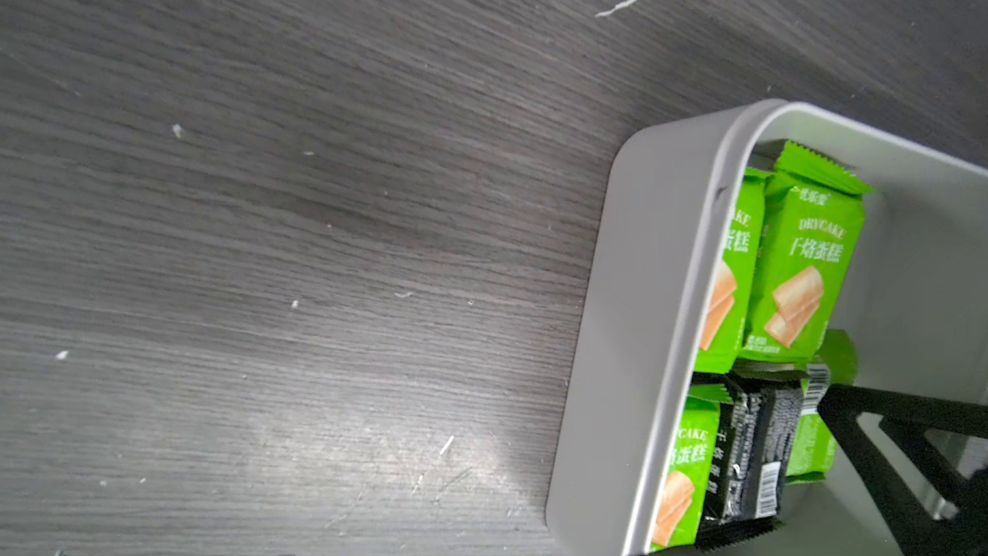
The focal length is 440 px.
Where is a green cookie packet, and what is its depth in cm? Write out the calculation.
Pixel: (685, 484)
Opposite edges: (670, 547), (709, 385)
Size in the image = sqrt((709 - 670)^2 + (547 - 385)^2) = 167 px
True size ≈ 6.7 cm
Distance from the camera = focal length * true size / size in the image = 440 * 6.7 / 167 = 17.7 cm
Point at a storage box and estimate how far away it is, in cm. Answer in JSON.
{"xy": [954, 234], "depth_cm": 20.8}
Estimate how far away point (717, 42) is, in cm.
17.9
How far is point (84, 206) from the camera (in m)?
0.127
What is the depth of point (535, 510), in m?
0.206
